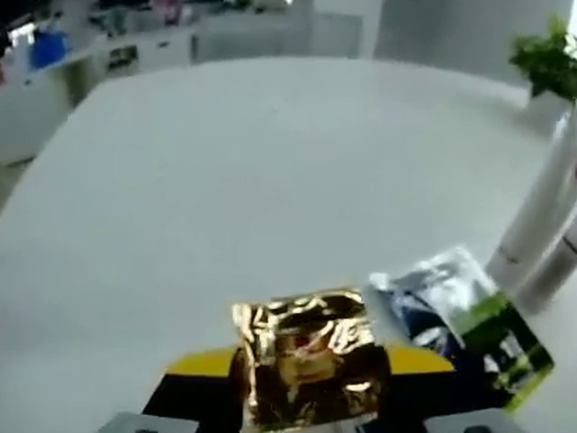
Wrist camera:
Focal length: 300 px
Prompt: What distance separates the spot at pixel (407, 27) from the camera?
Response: 98.2 in

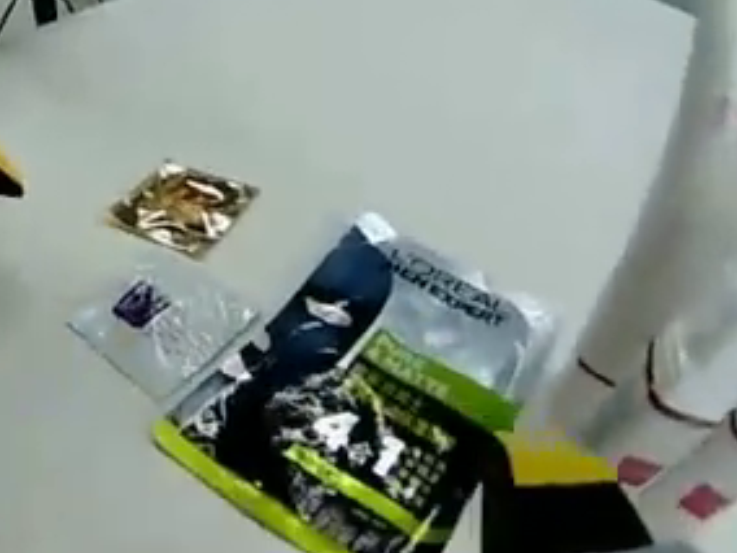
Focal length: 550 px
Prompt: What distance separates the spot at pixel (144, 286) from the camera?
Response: 9.5 in

